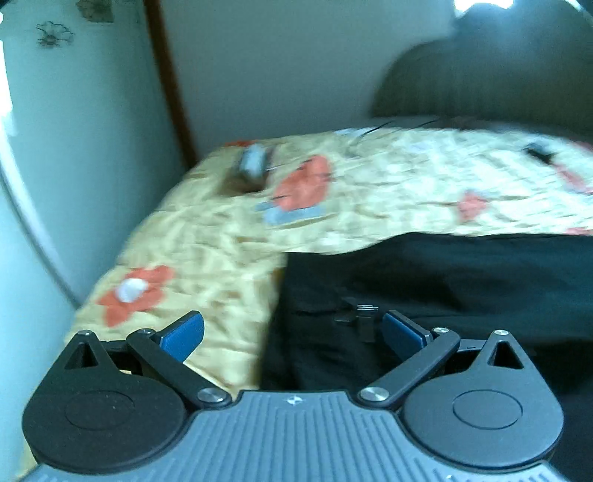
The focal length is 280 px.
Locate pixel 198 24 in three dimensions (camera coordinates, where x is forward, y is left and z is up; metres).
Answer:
(0.759, 0.365, 0.843)

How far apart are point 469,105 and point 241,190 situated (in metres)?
0.99

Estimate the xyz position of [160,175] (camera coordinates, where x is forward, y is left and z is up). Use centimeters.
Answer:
(91.3, 49.0, 26.1)

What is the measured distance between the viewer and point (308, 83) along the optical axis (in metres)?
0.90

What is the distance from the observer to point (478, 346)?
0.08 metres

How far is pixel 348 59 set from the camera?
2.731 feet

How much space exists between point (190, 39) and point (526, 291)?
120.5cm

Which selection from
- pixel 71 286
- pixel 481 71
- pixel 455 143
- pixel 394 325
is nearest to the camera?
pixel 394 325

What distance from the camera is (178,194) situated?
1.539 ft

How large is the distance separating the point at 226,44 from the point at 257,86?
21.8 centimetres

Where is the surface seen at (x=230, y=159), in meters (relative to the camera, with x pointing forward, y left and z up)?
(0.587, 0.142, 0.193)

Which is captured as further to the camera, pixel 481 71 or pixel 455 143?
pixel 481 71

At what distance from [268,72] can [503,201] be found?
0.90 metres

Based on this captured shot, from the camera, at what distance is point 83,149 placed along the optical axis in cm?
52.9

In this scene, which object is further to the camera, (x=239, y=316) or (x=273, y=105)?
(x=273, y=105)

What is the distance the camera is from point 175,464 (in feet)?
0.12

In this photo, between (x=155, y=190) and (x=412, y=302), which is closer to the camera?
(x=412, y=302)

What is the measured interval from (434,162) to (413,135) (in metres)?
0.17

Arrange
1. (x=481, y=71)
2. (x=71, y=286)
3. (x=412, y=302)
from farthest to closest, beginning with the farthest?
(x=481, y=71) → (x=71, y=286) → (x=412, y=302)

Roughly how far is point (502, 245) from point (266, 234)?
10.93 inches

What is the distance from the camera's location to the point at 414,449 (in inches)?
1.57

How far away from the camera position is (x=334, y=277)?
0.25m

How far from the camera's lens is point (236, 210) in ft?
1.27
